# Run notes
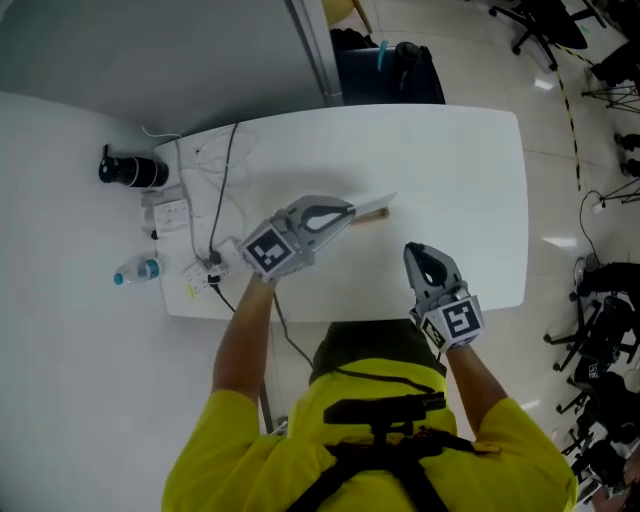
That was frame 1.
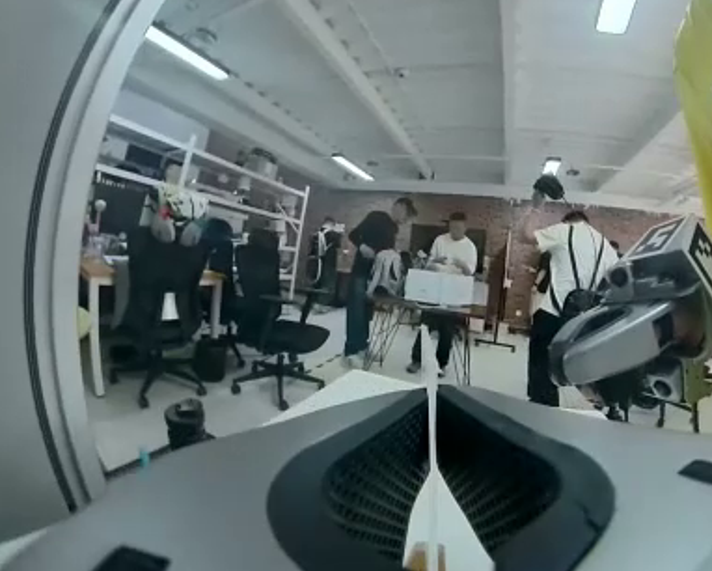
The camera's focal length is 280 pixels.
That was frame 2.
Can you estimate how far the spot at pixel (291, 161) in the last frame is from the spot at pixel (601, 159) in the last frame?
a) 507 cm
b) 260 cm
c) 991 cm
a

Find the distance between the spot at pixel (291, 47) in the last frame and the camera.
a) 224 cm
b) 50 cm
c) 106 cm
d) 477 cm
a

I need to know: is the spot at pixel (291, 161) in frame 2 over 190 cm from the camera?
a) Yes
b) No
a

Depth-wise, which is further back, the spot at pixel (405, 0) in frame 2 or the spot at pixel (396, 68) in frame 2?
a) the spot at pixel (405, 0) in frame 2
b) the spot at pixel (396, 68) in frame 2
b

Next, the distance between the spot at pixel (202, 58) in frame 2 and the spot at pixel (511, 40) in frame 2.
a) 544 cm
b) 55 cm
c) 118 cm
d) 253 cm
d

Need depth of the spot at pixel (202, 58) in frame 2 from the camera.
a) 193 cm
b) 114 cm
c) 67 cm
a

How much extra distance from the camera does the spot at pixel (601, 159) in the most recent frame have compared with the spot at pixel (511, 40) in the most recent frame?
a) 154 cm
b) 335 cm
a

